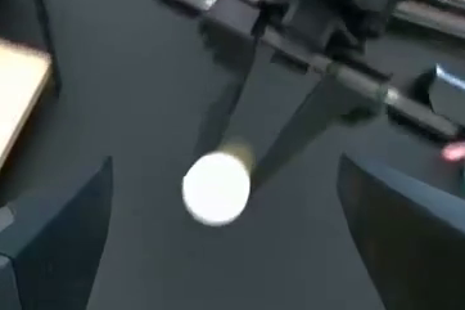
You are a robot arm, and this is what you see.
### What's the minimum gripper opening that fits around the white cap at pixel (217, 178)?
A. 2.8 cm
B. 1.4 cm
A

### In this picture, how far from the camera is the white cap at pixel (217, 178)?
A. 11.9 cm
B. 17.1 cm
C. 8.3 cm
B

